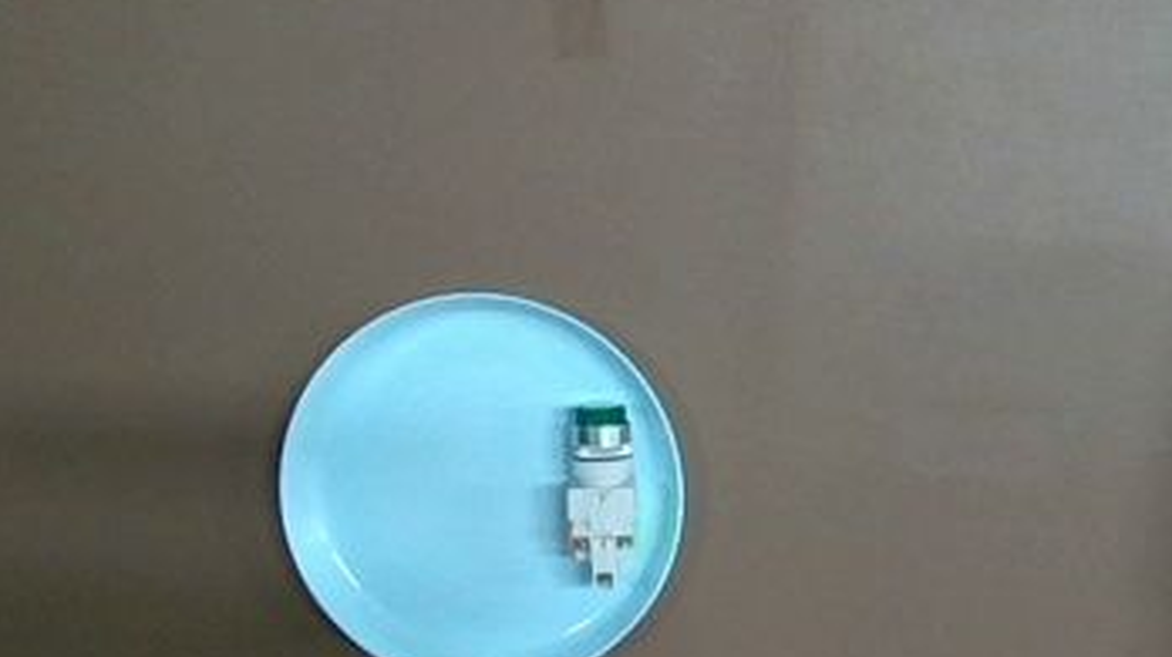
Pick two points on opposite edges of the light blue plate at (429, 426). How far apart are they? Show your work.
Real span ≈ 18.5 cm
Edges: (281, 491), (681, 491)
Span in the image = 681 - 281 = 400 px
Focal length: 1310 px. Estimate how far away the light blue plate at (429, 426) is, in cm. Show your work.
Distance = focal length * real span / span in the image = 1310 * 18.5 / 400 = 60.6 cm
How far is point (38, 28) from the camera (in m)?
0.585
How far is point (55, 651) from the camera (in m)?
0.630
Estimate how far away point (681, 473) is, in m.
0.600
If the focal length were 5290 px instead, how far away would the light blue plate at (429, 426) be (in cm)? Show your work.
Distance = focal length * real span / span in the image = 5290 * 18.5 / 400 = 244.7 cm
